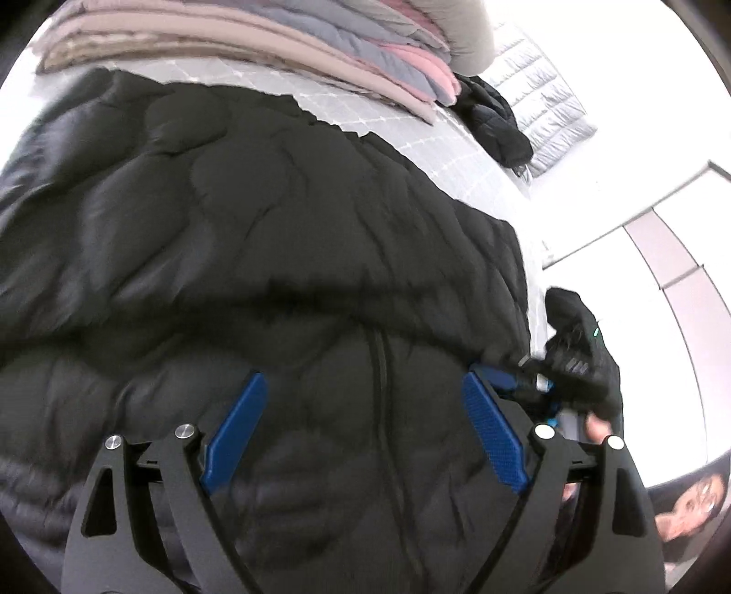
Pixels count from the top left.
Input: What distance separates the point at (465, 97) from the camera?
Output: Depth: 34.3 inches.
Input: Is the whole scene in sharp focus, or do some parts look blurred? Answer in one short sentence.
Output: Some parts look blurred, including the area at the right by the gripper.
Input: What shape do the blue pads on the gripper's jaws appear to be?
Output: Long, narrow strips
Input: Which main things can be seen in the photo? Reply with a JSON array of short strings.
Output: ["black puffy jacket", "stack of folded fabrics", "white quilted surface", "gripper jaws with blue pads", "white wall"]
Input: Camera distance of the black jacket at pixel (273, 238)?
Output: It's roughly 6.9 inches from the lens.
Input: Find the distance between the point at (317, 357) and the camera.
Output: Depth: 6.4 inches.
